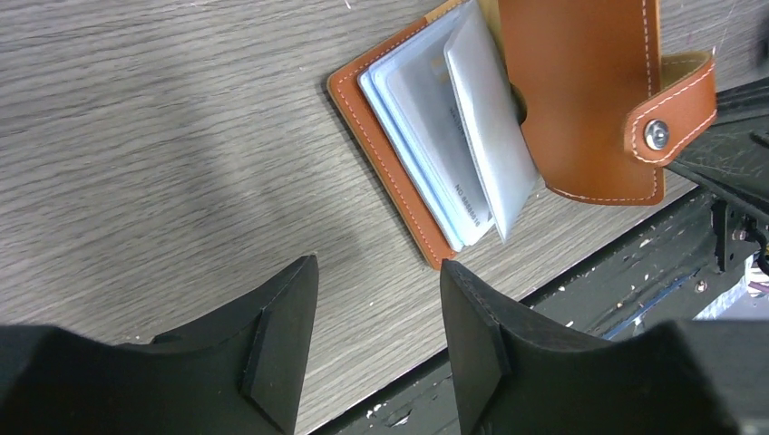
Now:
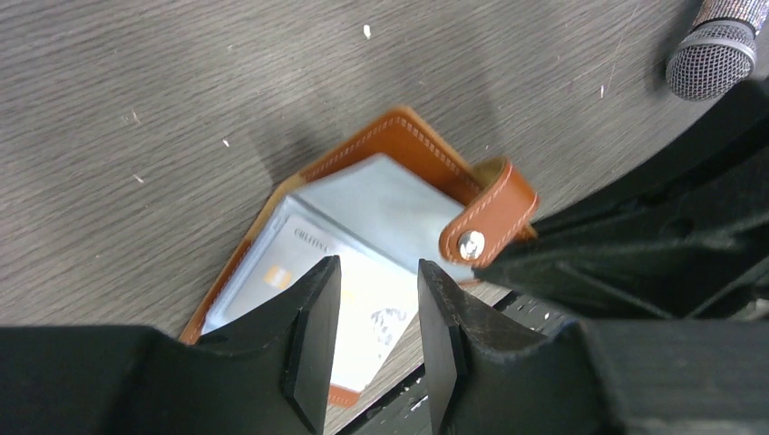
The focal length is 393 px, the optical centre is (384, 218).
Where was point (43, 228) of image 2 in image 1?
[269, 25]
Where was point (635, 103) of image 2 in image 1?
[740, 74]
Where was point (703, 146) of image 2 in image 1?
moved
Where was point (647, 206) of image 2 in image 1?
out of view
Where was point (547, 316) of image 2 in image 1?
[647, 277]
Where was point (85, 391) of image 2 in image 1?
on the gripper
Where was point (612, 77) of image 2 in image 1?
[723, 41]
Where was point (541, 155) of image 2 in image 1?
hidden
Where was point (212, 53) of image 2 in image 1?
out of view
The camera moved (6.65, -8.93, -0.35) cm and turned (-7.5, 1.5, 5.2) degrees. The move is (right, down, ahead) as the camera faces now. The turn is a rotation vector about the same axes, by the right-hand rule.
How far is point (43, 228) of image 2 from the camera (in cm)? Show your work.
Match in image 1: (269, 25)
Lens distortion: small
Without the rotation = (269, 25) rotated by (7.5, -1.5, -5.2) degrees = (227, -33)
Parallax in y = -33 - 228 = -261 px
Pixels from centre = -33 - 218 = -251 px
Depth = (focal length × move down - pixels from centre × move ahead) / parallax = (393 × (-8.93) - (-251) × (-0.35)) / (-261) = (-3509.49 - 87.85) / (-261) = -3597.34 / (-261) = 13.8 cm
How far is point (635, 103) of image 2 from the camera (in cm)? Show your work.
Match in image 1: (740, 74)
Lens distortion: small
Without the rotation = (740, 74) rotated by (7.5, -1.5, -5.2) degrees = (726, -17)
Parallax in y = -17 - 103 = -120 px
Pixels from centre = -17 - 218 = -235 px
Depth = (focal length × move down - pixels from centre × move ahead) / parallax = (393 × (-8.93) - (-235) × (-0.35)) / (-120) = (-3509.49 - 82.25) / (-120) = -3591.74 / (-120) = 29.9 cm
